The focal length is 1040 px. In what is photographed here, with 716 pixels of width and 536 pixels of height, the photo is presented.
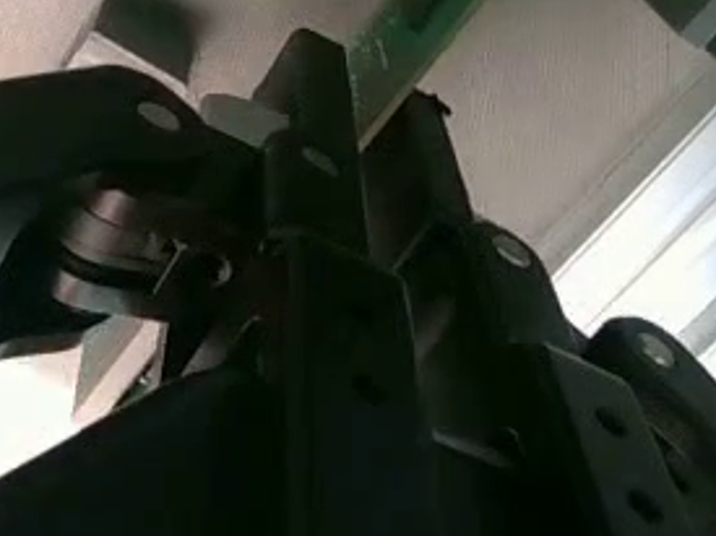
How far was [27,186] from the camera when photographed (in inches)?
3.71

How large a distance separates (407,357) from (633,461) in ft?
0.07

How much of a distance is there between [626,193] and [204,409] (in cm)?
13.0

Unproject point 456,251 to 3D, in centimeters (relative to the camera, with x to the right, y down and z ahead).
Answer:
(1.2, -0.2, 12.6)

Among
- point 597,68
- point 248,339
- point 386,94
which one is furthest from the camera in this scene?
point 597,68

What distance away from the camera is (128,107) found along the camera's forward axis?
113 millimetres

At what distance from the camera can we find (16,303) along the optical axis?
103 millimetres

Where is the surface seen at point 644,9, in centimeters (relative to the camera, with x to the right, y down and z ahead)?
(4.7, -4.2, 16.8)

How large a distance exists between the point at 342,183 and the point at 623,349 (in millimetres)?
38

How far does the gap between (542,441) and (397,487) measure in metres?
0.02

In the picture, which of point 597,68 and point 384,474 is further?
point 597,68

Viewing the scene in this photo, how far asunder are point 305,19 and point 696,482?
91 mm

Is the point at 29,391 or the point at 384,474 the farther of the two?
the point at 29,391

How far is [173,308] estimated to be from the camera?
0.371 feet

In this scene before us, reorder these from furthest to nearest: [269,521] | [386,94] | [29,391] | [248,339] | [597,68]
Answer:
1. [29,391]
2. [597,68]
3. [386,94]
4. [248,339]
5. [269,521]

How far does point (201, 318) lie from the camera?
0.11 meters

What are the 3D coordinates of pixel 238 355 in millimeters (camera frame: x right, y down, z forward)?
(-12, 8, 100)

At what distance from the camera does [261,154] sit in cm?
12.1

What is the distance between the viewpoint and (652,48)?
0.17m

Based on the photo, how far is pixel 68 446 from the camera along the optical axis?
0.253 feet

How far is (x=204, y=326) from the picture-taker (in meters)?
0.11

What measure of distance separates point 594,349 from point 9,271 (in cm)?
6.7

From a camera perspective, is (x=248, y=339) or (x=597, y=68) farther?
(x=597, y=68)
